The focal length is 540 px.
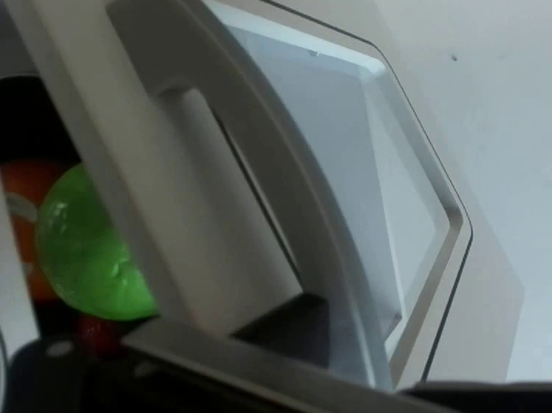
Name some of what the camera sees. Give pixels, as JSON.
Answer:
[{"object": "grey arched handle", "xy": [259, 135]}]

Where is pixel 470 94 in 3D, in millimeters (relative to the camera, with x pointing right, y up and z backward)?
(156, 90, -420)

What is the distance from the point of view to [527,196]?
0.413 meters

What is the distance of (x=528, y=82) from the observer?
0.396 m

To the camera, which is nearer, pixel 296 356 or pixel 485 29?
pixel 296 356

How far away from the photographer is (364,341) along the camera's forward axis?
12.7cm

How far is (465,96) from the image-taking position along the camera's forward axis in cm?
42.1

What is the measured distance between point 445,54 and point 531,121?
3.39 inches

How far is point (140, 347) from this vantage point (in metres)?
0.101

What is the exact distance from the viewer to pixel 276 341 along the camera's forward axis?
0.349 ft

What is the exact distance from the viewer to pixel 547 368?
43.1 centimetres

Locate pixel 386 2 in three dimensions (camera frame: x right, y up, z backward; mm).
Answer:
(91, 170, -438)

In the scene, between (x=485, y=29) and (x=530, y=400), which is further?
(x=485, y=29)

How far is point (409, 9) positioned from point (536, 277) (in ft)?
0.796

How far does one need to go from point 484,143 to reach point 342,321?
0.340m

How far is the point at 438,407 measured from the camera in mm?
74

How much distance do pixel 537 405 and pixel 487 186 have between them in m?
0.368
